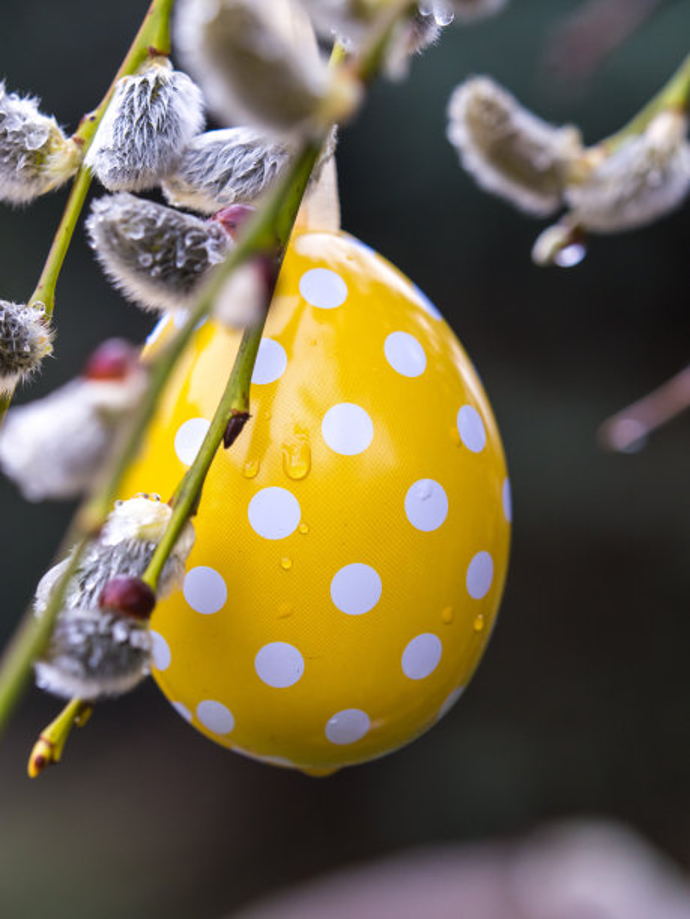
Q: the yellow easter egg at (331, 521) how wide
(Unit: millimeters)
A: 47 millimeters
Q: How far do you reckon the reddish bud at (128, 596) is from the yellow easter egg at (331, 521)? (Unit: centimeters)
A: 4.5 centimeters
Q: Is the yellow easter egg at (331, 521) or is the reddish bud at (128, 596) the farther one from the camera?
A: the yellow easter egg
